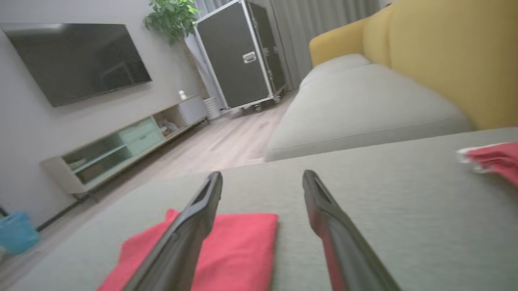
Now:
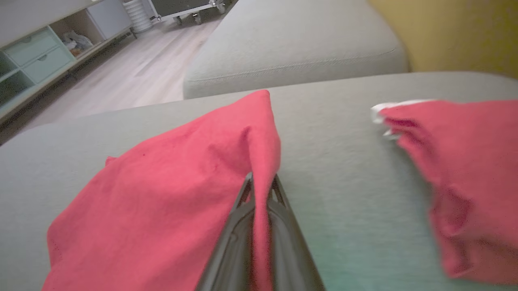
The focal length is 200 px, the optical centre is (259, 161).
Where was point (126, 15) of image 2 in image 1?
[204, 108]
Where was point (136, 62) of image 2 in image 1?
[209, 141]
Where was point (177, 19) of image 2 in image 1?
[241, 109]
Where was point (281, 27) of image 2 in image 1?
[346, 107]
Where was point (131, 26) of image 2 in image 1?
[206, 116]
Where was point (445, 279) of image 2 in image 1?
out of view
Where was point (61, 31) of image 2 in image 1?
[158, 119]
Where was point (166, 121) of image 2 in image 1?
[274, 172]
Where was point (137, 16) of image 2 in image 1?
[211, 109]
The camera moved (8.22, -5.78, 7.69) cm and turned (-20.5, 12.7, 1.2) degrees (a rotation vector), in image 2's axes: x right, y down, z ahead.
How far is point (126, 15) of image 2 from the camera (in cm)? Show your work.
Same point in image 1: (204, 108)
Lens distortion: too large to triangulate
Depth by eye: about 228.3 cm
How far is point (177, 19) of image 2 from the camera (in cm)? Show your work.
Same point in image 1: (241, 109)
Lens distortion: small
Corrected for the turn = (241, 109) rotated by (20.5, -12.7, -1.2) degrees = (184, 16)
Shift in x = 184 - 177 = 7 px, too small to triangulate
Depth by eye: about 240.2 cm
